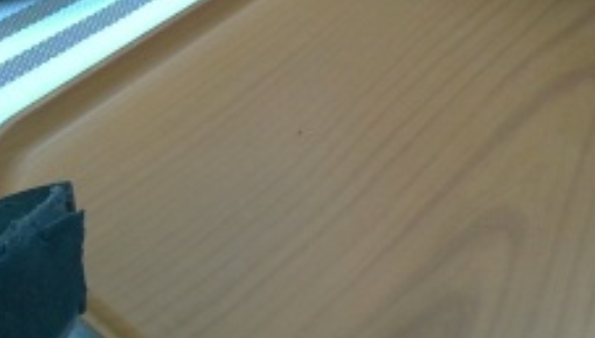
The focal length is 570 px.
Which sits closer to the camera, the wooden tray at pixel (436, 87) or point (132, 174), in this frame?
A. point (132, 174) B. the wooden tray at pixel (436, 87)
A. point (132, 174)
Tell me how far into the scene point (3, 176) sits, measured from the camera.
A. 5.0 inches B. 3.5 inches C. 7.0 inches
C. 7.0 inches
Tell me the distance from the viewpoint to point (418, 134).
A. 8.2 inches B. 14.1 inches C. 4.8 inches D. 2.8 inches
A. 8.2 inches
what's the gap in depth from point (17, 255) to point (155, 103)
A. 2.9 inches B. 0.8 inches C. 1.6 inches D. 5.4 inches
D. 5.4 inches
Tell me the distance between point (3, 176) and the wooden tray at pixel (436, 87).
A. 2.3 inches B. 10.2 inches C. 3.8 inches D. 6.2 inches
D. 6.2 inches
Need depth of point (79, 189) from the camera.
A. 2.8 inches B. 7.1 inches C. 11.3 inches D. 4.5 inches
B. 7.1 inches
